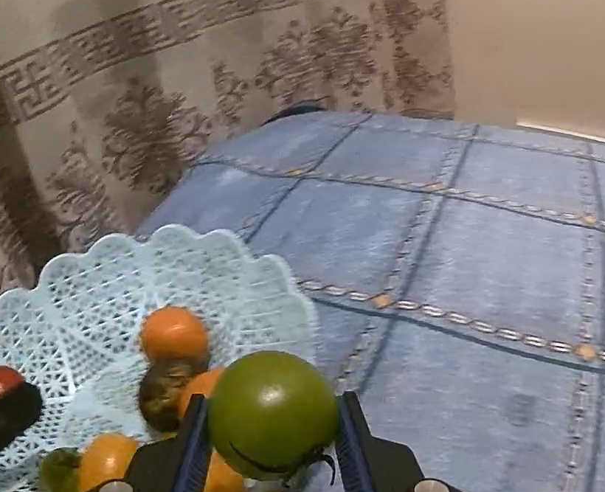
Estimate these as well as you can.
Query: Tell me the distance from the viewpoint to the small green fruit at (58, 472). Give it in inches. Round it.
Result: 7 inches
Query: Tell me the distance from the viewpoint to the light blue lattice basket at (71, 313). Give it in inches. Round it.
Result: 10 inches
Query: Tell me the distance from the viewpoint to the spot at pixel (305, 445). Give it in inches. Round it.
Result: 4 inches
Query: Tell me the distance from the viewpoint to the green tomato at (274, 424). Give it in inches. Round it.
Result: 4 inches
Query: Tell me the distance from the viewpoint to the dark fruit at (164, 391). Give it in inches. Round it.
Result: 8 inches
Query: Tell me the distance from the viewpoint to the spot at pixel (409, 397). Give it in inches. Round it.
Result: 8 inches
